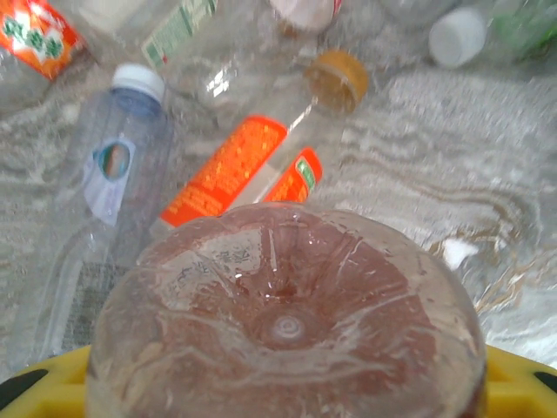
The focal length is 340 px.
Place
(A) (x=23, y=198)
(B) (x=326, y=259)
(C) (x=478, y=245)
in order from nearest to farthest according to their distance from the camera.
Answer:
(B) (x=326, y=259) → (C) (x=478, y=245) → (A) (x=23, y=198)

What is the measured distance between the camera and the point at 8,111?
25.5 centimetres

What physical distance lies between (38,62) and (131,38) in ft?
0.23

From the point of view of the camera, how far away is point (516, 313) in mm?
200

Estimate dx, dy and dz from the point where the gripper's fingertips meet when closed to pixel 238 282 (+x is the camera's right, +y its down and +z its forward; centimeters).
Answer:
(-1.1, -1.8, -1.6)

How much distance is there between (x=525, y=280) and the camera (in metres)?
0.20

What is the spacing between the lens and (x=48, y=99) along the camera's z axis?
261 millimetres

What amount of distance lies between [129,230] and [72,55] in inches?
5.61

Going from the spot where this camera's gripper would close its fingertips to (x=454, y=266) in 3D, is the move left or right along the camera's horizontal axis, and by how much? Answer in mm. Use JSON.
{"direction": "right", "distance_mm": 105}

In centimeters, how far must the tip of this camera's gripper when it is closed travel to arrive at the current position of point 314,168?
11.2

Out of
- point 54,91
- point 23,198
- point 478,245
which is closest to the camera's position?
point 478,245

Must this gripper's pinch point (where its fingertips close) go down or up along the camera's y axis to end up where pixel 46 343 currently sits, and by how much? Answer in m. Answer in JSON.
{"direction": "down", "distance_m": 0.028}

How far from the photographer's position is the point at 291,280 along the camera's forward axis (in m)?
0.08

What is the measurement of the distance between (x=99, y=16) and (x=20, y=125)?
0.335ft

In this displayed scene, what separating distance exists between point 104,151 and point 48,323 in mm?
120

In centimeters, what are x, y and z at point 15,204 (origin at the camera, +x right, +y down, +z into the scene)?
(-18.8, -0.4, 23.7)

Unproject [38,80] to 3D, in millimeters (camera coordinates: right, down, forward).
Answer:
(-177, -93, 244)

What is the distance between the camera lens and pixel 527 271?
207 mm

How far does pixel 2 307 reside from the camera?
21.6 centimetres

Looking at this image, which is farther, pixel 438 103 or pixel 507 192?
pixel 438 103

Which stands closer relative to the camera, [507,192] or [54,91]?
[507,192]

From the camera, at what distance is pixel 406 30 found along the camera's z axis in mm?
264

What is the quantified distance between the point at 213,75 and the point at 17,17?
12.8 cm

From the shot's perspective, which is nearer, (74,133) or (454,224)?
(454,224)

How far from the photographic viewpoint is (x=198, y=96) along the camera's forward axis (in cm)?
25.5

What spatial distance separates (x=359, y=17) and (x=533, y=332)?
0.823 feet

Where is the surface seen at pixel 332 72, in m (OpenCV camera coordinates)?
(0.030, -0.083, 0.206)
